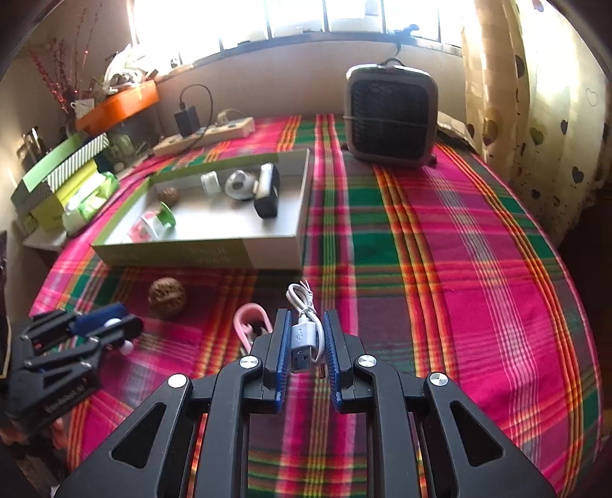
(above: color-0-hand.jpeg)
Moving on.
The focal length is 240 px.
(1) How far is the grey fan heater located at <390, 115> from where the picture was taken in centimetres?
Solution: 22.7cm.
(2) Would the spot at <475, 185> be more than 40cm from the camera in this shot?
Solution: No.
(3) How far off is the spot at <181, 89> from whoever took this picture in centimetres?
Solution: 48.1cm.
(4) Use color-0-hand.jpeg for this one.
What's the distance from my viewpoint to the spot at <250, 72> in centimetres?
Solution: 45.4cm.
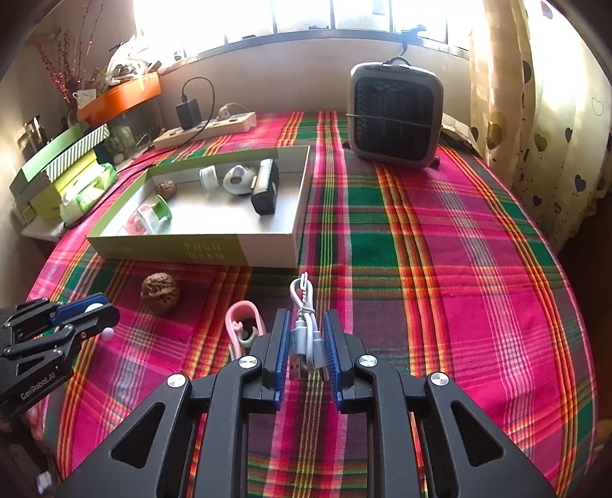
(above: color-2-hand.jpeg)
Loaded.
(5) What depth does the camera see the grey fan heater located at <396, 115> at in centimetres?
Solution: 22.1cm.
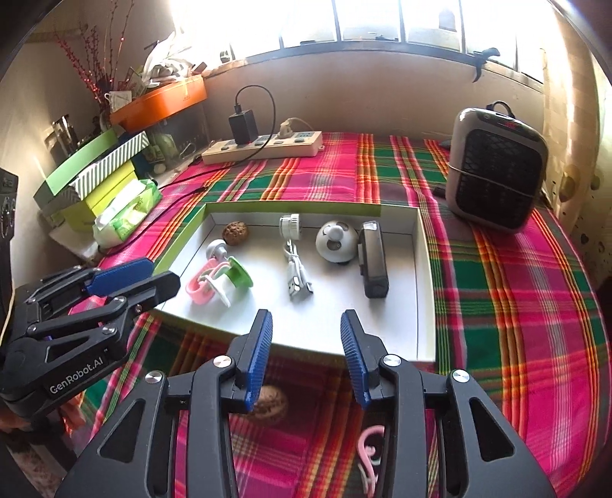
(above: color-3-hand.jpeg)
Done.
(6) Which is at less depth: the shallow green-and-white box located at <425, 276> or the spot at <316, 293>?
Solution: The shallow green-and-white box located at <425, 276>.
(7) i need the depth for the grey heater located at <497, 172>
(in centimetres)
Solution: 16.8cm.
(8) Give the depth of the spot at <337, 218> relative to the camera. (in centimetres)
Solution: 23.5cm.
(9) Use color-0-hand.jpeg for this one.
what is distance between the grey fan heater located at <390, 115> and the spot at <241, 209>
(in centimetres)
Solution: 20.5cm.
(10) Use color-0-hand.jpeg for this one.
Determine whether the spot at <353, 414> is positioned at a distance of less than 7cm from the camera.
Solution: No.
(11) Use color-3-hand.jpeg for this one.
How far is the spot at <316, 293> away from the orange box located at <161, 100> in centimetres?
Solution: 52.4cm.
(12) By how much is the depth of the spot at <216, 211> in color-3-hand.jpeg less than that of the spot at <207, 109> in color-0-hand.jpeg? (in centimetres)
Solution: 26.2cm.
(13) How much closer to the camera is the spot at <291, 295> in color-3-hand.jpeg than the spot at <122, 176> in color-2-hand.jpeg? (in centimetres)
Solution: 18.0cm.
